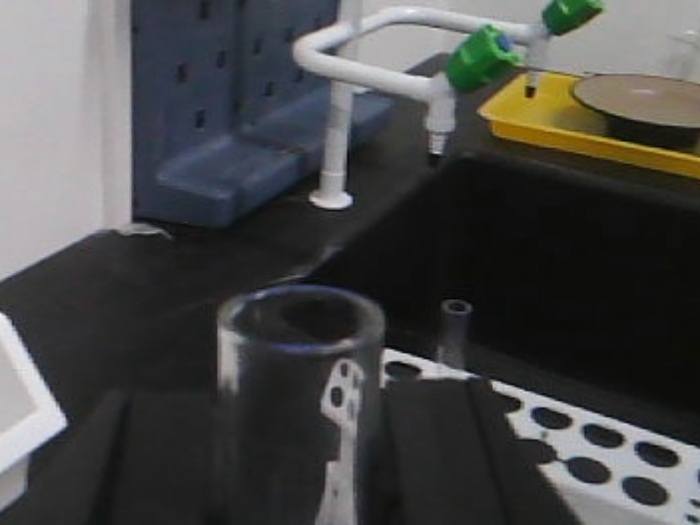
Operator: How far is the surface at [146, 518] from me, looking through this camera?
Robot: Roughly 91 millimetres from the viewpoint.
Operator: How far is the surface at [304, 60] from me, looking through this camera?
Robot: Roughly 861 millimetres from the viewpoint.
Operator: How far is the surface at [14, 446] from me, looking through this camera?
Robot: Roughly 549 millimetres from the viewpoint.
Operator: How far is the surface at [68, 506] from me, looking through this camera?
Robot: Roughly 88 millimetres from the viewpoint.
